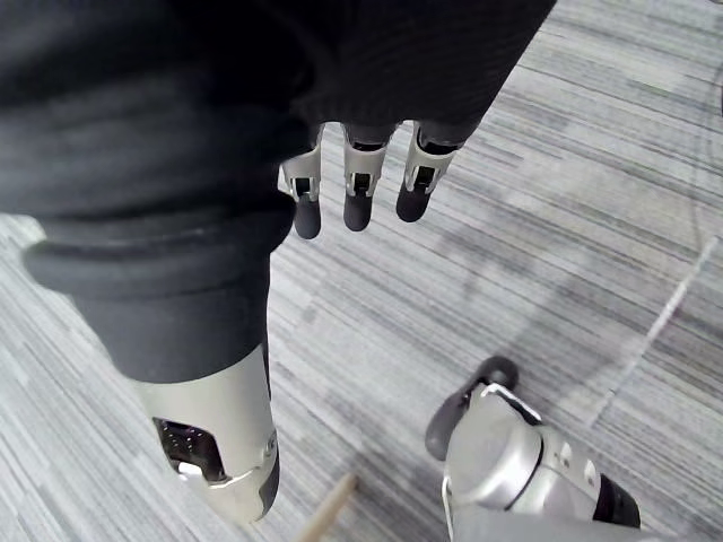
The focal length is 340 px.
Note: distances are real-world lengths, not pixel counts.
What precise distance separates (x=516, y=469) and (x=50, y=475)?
118.7 cm

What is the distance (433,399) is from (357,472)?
0.603 ft

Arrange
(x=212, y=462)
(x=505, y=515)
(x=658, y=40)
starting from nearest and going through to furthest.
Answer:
(x=212, y=462), (x=505, y=515), (x=658, y=40)

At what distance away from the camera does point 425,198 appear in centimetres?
16.5

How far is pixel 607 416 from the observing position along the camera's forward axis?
1.562 ft

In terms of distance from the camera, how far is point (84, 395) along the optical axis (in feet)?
2.862

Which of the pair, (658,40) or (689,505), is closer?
(689,505)

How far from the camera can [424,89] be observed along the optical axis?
0.231 feet

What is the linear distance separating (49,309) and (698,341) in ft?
4.766

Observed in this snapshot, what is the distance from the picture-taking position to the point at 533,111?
566 mm

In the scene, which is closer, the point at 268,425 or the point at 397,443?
the point at 268,425

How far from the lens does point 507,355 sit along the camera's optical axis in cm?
52.9

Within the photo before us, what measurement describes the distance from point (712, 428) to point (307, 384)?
1.945ft

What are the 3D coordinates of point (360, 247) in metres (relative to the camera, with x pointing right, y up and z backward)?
(0.018, 0.070, -0.638)

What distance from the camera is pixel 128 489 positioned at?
0.767 m

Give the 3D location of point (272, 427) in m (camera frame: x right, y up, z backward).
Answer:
(-0.017, -0.030, -0.072)

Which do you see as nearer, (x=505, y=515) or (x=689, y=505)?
(x=505, y=515)

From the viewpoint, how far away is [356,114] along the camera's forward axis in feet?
0.232

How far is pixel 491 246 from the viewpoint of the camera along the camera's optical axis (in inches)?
22.00

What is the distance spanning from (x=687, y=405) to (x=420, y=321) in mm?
371

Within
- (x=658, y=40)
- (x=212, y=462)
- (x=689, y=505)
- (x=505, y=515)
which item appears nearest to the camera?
(x=212, y=462)

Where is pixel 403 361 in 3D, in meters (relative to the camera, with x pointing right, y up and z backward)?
(0.090, -0.132, -0.581)

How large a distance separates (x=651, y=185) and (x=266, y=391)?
2.146 ft
